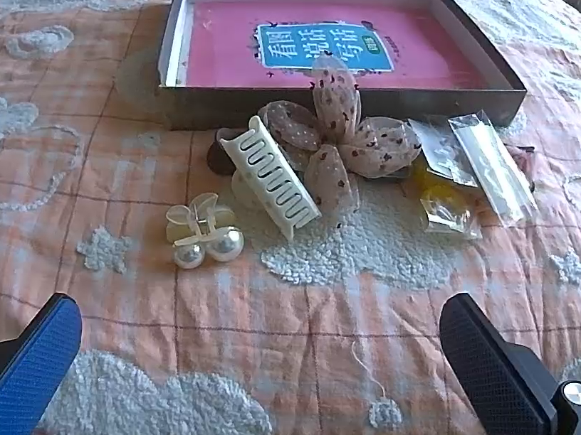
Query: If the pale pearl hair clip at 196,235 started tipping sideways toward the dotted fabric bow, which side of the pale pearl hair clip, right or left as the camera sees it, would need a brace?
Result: Right
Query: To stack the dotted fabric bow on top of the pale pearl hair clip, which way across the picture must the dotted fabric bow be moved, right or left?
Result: Left
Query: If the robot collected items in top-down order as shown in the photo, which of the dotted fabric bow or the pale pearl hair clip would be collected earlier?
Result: The dotted fabric bow
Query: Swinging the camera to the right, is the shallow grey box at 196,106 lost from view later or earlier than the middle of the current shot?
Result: Earlier
